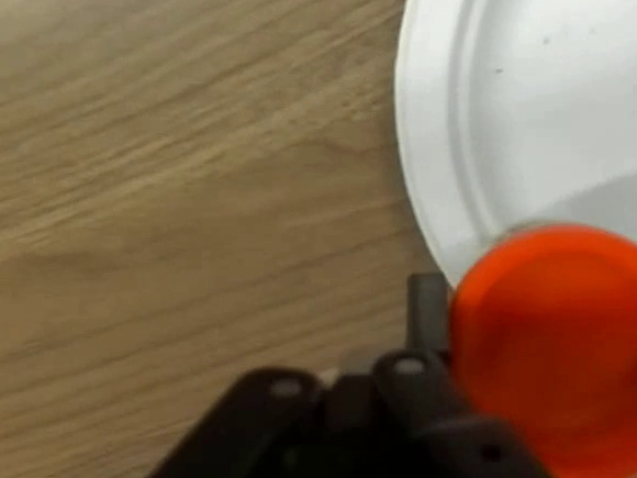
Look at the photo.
depth check: the surface at (10, 348) beyond the surface at (403, 144)?
1: Yes
2: No
1
depth check: the surface at (383, 118) beyond the surface at (466, 366)?
1: No
2: Yes
2
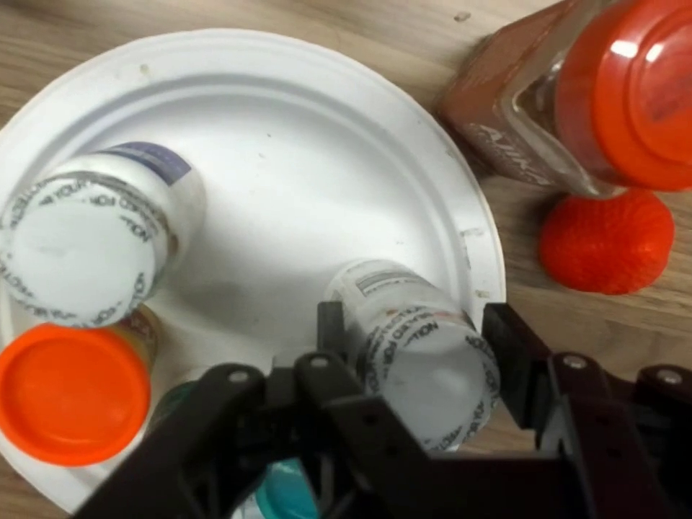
depth check: the purple label at pixel (78, 251) beyond the surface at (641, 338)?
1: Yes
2: No
2
